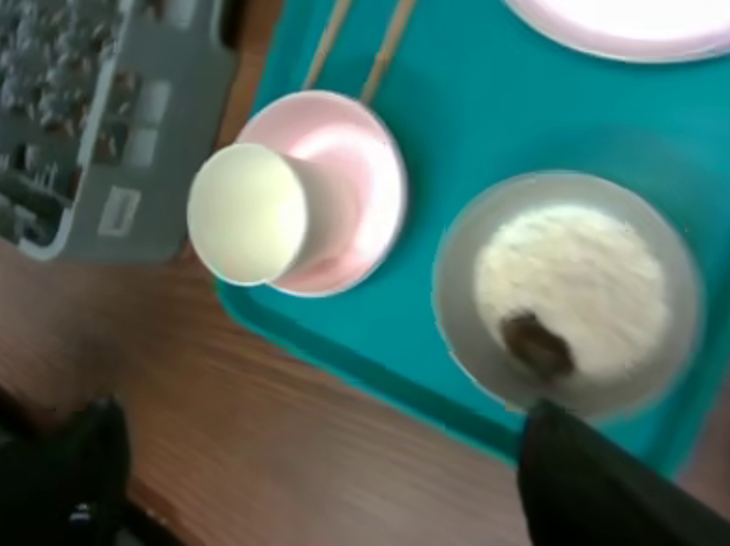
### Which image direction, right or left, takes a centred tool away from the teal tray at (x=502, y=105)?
left

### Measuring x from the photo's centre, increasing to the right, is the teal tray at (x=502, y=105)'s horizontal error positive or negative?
positive

